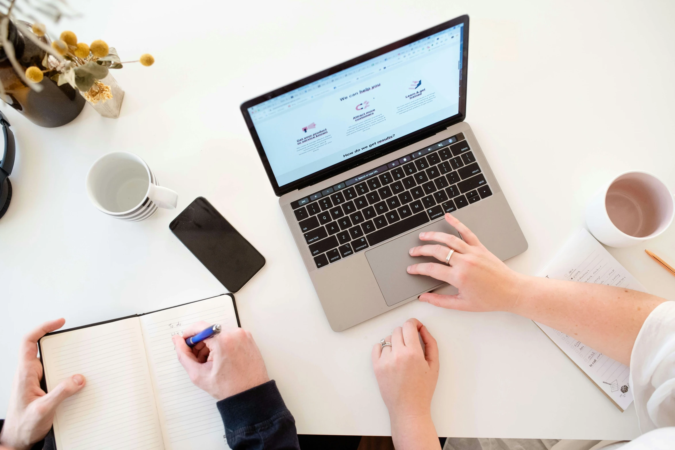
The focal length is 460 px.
viewer distance to the notepad with handwriting at x=595, y=271: 648 mm
estimated 3D distance, the notepad with handwriting at x=595, y=271 to the white ceramic mug at x=127, y=187: 669 mm
depth to the white ceramic mug at x=127, y=187: 655 mm
the black smartphone depth (from camera): 661 mm
Euclidean distance the laptop at x=378, y=169 to the black smartphone at x=217, y=244: 255 mm
measured depth of the laptop keyboard: 654 mm
